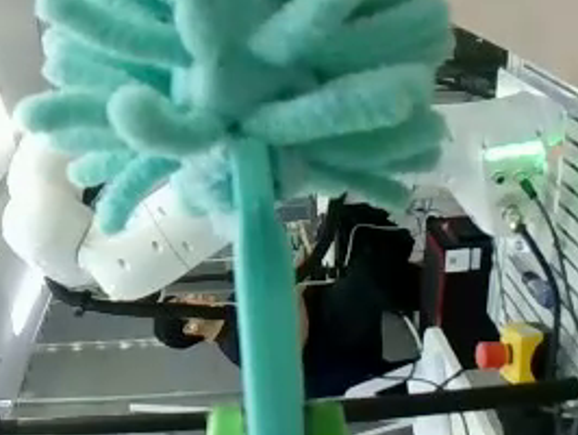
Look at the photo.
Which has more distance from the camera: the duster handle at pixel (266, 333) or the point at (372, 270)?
The point at (372, 270)
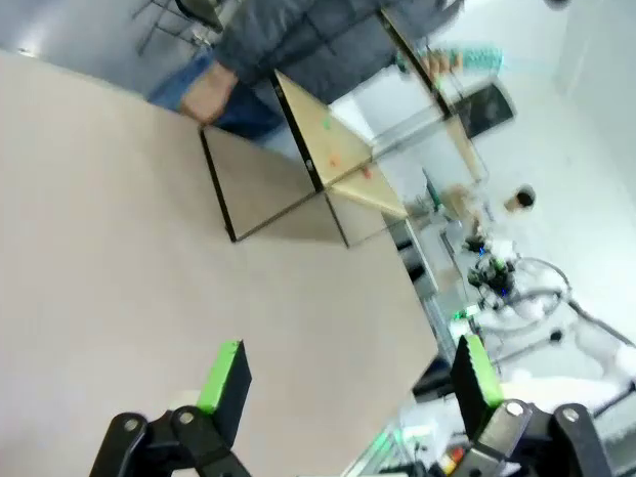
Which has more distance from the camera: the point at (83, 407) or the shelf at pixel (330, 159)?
The shelf at pixel (330, 159)
